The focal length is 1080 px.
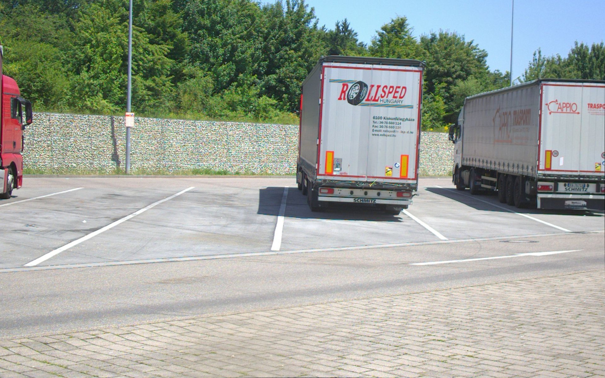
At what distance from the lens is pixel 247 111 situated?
55.6 metres

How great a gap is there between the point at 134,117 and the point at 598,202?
23.7m

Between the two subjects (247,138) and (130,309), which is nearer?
(130,309)

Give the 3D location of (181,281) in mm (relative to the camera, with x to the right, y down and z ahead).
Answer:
(-1528, 1229, 13841)

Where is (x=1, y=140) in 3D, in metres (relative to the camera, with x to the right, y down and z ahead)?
(-7.64, -1.14, 27.58)

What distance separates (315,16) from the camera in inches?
2473

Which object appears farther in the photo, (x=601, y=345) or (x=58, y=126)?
(x=58, y=126)

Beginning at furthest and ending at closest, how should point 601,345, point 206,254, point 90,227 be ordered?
1. point 90,227
2. point 206,254
3. point 601,345

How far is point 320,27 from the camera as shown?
207ft

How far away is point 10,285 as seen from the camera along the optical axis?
42.6 ft

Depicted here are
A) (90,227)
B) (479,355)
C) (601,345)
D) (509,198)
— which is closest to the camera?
(479,355)

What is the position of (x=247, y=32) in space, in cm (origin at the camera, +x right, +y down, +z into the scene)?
(-286, -822, 5856)

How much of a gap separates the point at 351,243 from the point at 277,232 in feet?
8.22

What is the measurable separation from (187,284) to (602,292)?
4957 mm

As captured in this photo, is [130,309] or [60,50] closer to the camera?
[130,309]

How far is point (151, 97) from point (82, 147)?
6.59 meters

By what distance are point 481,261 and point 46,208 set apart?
1270 centimetres

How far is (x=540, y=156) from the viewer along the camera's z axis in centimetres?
3282

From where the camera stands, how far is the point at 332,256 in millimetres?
17888

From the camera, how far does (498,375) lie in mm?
7389

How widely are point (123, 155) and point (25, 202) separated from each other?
20222mm

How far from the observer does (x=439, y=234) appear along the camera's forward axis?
23.8m

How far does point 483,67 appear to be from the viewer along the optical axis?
70.8 m
